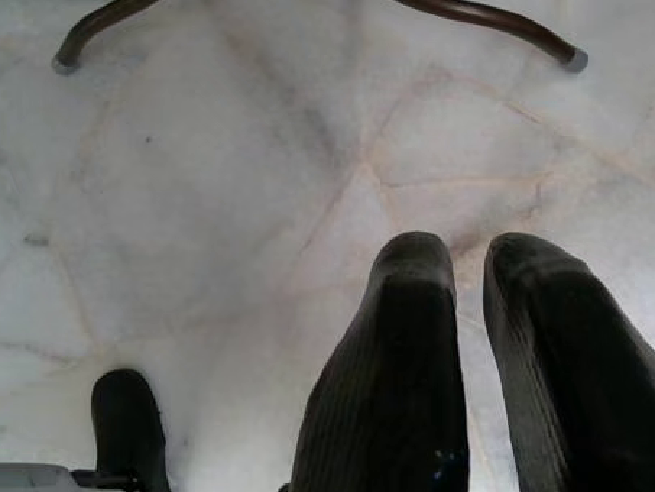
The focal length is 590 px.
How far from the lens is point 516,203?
661mm

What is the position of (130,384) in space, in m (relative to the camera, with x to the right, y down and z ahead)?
(-0.220, 0.155, 0.690)

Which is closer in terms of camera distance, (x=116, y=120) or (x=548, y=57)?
(x=548, y=57)

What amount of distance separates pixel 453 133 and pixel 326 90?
16.7 cm

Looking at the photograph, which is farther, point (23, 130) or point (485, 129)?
point (23, 130)

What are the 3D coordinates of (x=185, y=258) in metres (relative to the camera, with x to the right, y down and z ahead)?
(-0.168, 0.014, 0.717)

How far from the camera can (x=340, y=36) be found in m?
0.726

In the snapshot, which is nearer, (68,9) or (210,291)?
(210,291)

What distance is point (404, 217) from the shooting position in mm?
681

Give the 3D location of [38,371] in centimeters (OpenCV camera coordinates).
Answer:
(-33.9, 14.6, 73.0)

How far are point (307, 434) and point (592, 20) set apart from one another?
753 mm

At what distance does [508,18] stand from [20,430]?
2.371 ft

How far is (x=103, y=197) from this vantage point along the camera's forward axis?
29.49 inches

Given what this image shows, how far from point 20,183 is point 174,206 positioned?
0.209 meters

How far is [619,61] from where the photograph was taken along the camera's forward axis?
0.664m

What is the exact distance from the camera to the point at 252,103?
734mm

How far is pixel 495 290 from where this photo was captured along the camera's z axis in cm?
8.7

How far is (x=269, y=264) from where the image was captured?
0.699 metres

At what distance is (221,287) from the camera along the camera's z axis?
0.704 m

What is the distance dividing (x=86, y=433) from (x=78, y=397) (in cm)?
4.2

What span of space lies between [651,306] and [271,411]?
1.444ft
